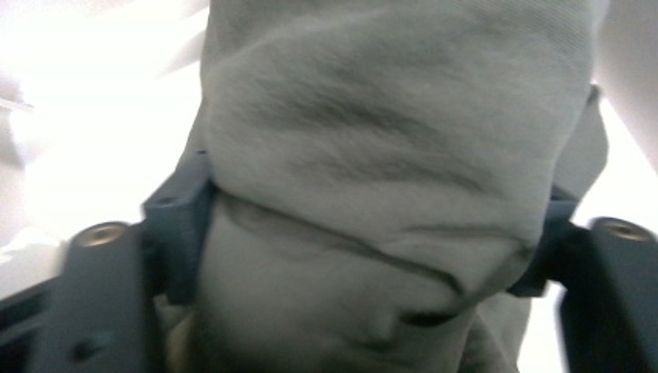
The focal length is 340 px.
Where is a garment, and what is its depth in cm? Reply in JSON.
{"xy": [391, 109], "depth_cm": 7.0}
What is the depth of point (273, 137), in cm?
7.7
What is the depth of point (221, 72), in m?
0.083
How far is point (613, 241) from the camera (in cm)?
7.2
